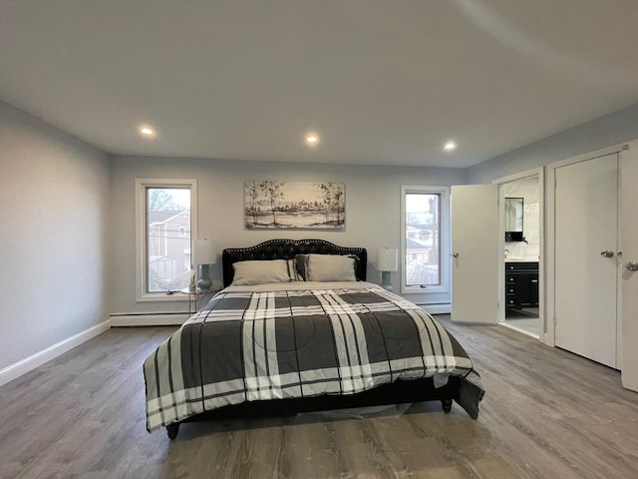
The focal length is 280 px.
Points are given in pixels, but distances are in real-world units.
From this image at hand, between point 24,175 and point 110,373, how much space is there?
77.7 inches

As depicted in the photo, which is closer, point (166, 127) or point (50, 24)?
point (50, 24)

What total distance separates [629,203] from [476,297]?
2.09 metres

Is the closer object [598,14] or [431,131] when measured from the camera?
[598,14]

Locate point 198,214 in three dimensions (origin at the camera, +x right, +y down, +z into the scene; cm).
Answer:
(-172, -36, 409)

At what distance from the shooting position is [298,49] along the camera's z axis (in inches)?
68.4

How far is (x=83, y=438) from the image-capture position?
174cm

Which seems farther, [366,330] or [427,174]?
[427,174]

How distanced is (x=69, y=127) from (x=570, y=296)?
5595 millimetres

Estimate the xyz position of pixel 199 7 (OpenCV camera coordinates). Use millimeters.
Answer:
(-595, -1157, 1423)

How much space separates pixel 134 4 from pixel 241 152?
238 cm

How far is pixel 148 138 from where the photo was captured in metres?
3.26

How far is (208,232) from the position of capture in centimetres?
411

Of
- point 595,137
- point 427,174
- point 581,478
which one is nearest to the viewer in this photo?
point 581,478

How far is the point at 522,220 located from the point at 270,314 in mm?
4974

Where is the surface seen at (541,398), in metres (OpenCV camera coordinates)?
(1.68, 1.20, 2.15)

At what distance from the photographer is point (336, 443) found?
1692 millimetres

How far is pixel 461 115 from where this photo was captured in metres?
2.65

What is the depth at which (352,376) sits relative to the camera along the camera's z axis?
1.79 metres

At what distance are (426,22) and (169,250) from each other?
13.1 feet

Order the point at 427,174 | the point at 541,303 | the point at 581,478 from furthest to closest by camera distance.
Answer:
1. the point at 427,174
2. the point at 541,303
3. the point at 581,478

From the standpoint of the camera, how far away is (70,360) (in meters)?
2.85

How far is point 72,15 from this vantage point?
1.47 metres
